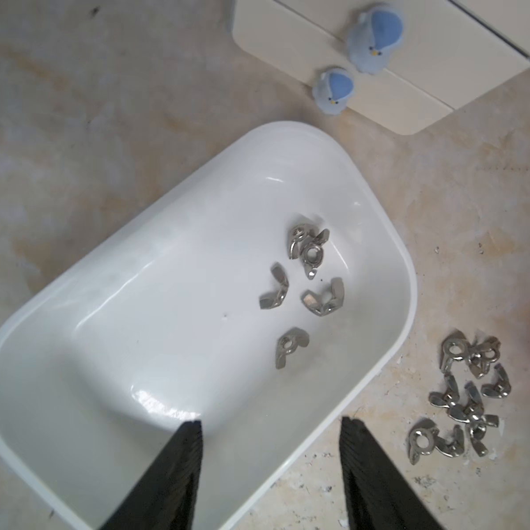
Advance the TCP 20 centimeters along its approach direction: would it remain short of the shallow white plastic storage box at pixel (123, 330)? Return a boolean.
Answer:
false
By how much, and which way, is the shallow white plastic storage box off to the side of the gripper? [cm]
Answer:
11.3 centimeters left to line up with the shallow white plastic storage box.
